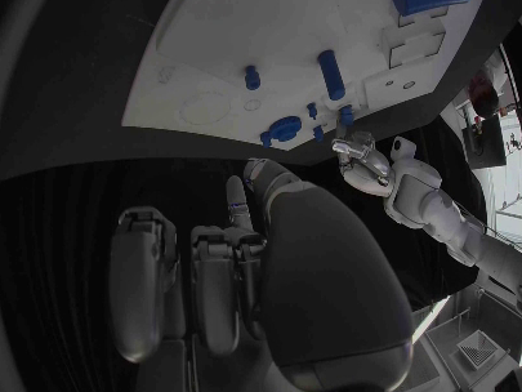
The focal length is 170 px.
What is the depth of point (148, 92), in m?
0.125
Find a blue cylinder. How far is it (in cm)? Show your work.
Location: (329, 65)
Opposite edges: (325, 52), (338, 98)
Size in pixels = √((338 - 325)² + (98 - 52)²) = 48 px
Real size ≈ 4.0 cm
Depth = focal length · real size / size in pixels = 170 · 4.0 / 48 = 14.2 cm
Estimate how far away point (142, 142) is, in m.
0.200
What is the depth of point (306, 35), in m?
0.112
